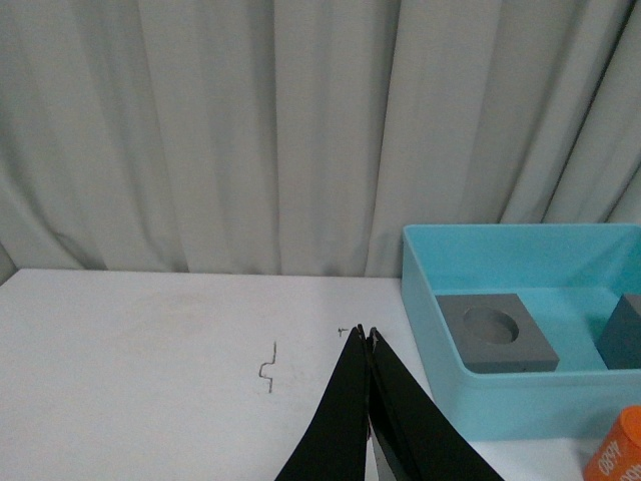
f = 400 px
Operator: Say the depth of pixel (610,123).
Robot: around 432 millimeters
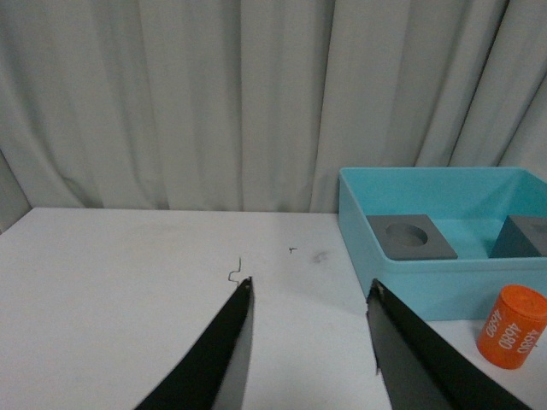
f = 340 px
Operator: Say the depth of pixel (251,259).
Robot: around 510 millimeters
